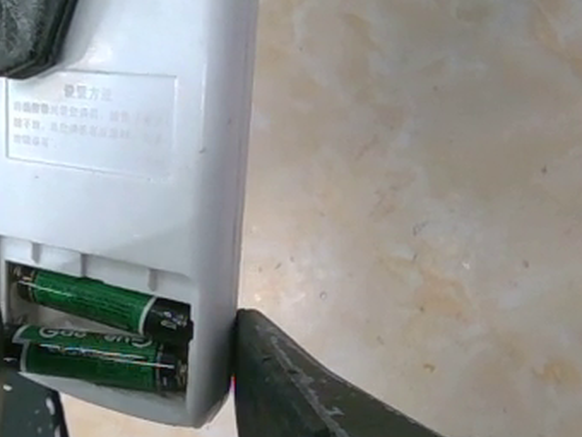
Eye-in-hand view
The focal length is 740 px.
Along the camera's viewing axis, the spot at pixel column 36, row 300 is 14.2cm out.
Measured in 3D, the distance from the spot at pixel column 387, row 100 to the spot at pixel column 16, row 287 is 20.8cm.
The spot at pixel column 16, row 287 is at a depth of 14.4cm.
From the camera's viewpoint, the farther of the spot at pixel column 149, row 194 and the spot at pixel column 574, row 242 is the spot at pixel column 574, row 242.
